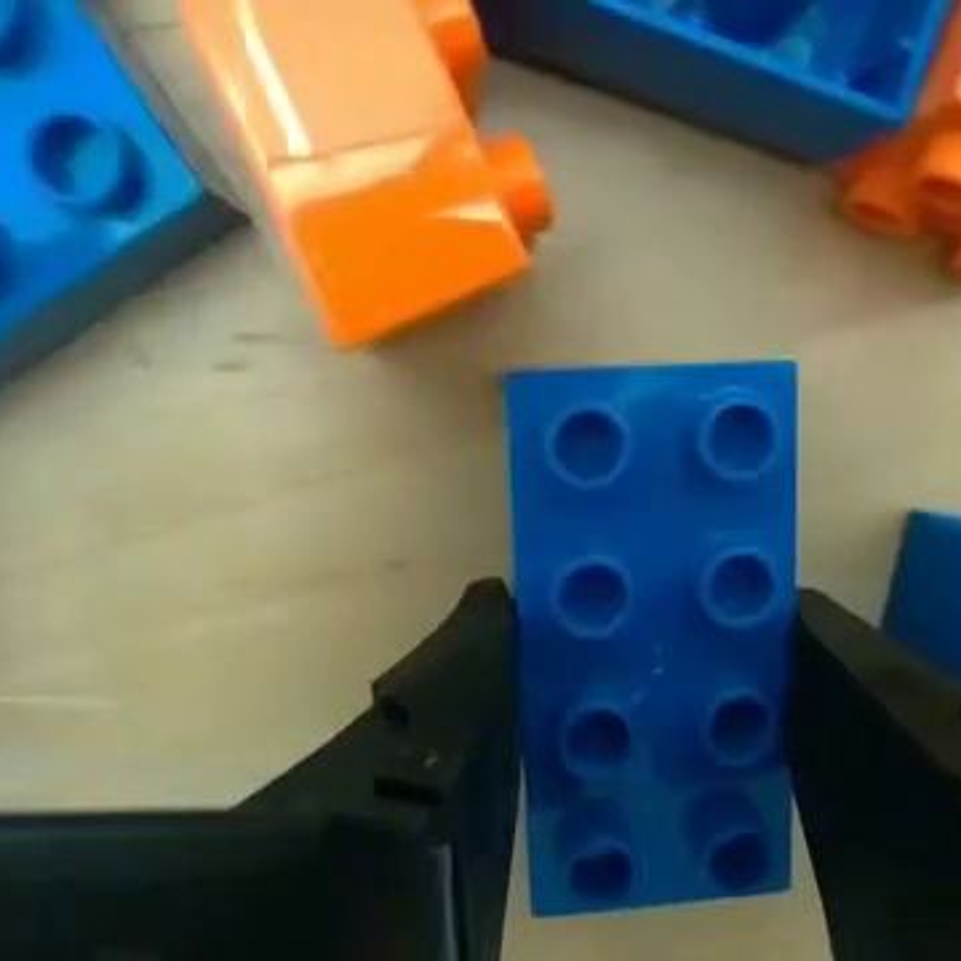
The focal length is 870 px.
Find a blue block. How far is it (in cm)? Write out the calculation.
Pixel: (655, 465)
Edge pixels: (649, 366), (674, 902)
Apparent span = √((674 − 649)² + (902 − 366)²) = 537 px
True span ≈ 6.1 cm
Distance = focal length × true span ÷ apparent span = 870 × 6.1 ÷ 537 = 9.9 cm
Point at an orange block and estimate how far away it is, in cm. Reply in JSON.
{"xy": [412, 204], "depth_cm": 7.5}
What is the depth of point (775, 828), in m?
0.098
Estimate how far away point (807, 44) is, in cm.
9.0
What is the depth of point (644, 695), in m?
0.095
